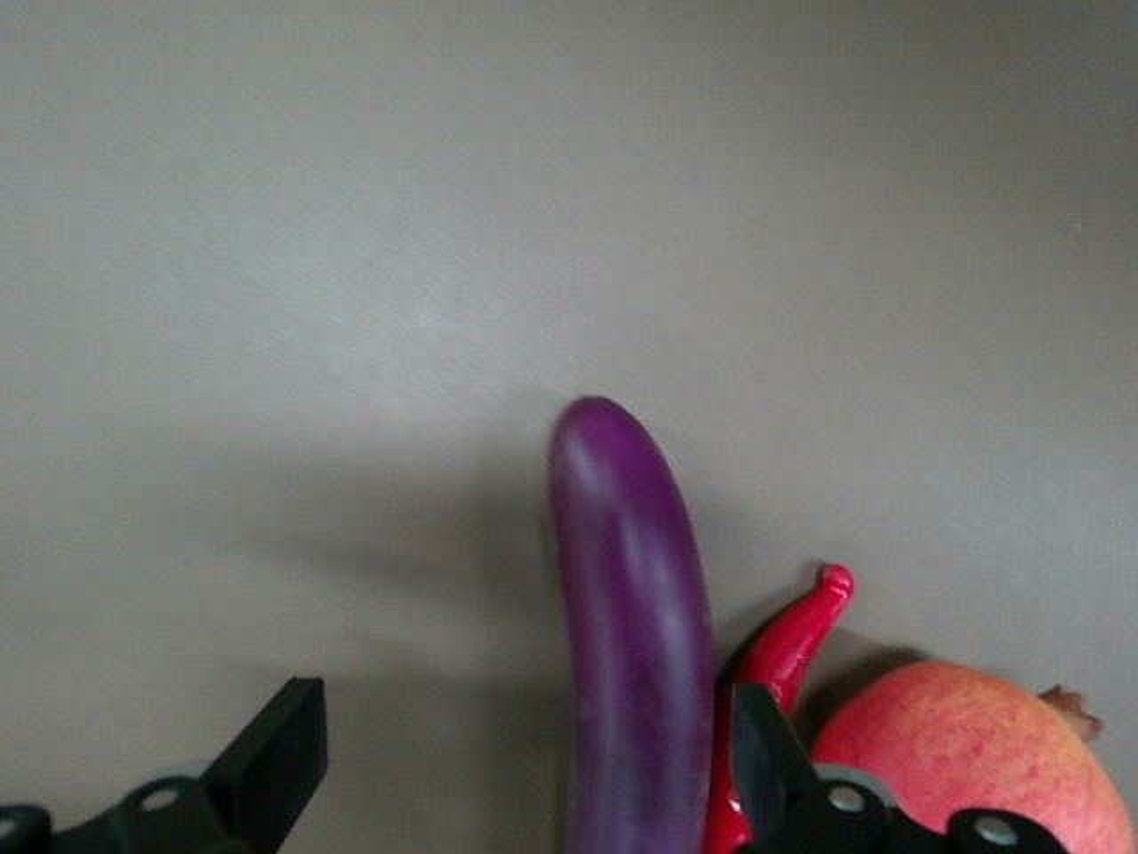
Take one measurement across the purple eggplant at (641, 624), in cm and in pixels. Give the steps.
Physical size: about 3.9 cm
Endpoints: (569, 629), (710, 621)
Size in the image = sqrt((710 - 569)^2 + (629 - 621)^2) = 141 px
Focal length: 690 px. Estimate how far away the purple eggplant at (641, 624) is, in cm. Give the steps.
Depth = focal length * physical size / size in the image = 690 * 3.9 / 141 = 19.1 cm
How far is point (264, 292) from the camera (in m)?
0.196
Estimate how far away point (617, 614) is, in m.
0.183
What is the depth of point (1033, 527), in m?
0.239
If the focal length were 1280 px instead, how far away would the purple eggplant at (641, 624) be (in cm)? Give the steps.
Depth = focal length * physical size / size in the image = 1280 * 3.9 / 141 = 35.4 cm
